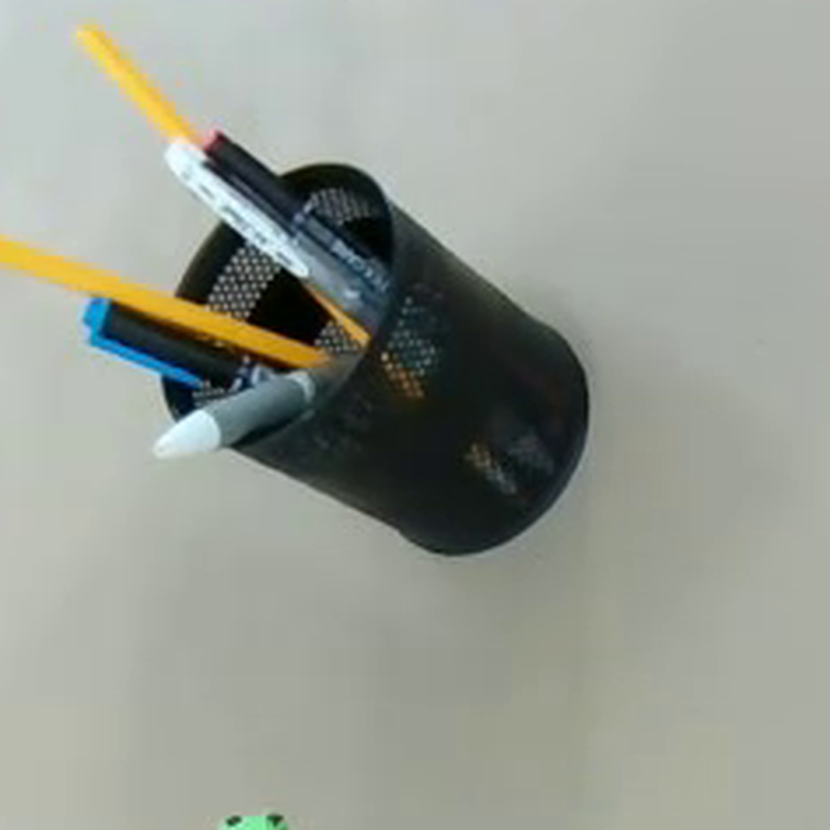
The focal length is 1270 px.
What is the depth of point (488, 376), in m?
0.34
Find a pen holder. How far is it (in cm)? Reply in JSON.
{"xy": [446, 432], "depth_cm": 33.2}
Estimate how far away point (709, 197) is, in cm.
37.8
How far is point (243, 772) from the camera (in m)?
0.41
